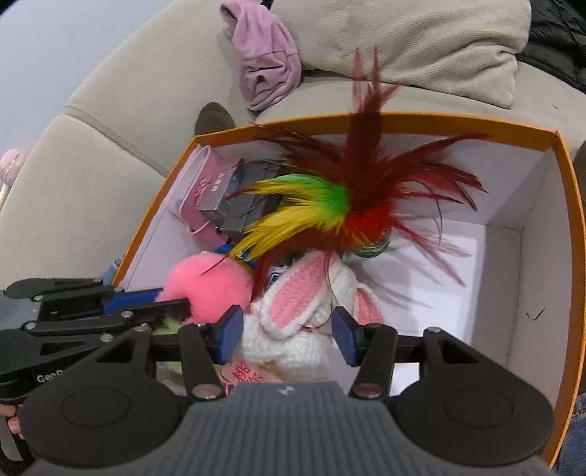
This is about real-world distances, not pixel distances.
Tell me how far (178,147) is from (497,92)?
45.9 centimetres

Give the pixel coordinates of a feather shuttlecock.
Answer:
(340, 216)

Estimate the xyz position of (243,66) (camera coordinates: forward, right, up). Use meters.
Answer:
(0.385, -0.075, 0.308)

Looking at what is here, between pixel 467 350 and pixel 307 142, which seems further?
pixel 307 142

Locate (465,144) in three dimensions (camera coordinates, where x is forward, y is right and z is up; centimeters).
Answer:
(12.6, 10.1, 6.0)

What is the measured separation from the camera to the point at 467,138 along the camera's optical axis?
0.116 metres

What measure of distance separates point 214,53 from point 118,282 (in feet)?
1.339

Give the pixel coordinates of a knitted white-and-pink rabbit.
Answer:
(300, 315)

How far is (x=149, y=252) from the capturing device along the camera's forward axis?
20.5cm

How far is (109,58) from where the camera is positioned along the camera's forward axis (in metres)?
0.317

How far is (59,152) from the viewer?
0.303 metres

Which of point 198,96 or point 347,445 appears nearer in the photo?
point 347,445

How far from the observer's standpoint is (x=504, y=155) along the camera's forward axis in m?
0.117

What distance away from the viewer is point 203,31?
36.3 centimetres

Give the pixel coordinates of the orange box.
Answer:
(570, 204)

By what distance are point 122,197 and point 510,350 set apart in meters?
0.509

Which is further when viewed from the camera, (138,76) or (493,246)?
(138,76)

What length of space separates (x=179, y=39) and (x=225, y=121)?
19.5 centimetres

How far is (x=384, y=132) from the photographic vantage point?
0.145 metres

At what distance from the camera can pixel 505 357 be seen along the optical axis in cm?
13.9
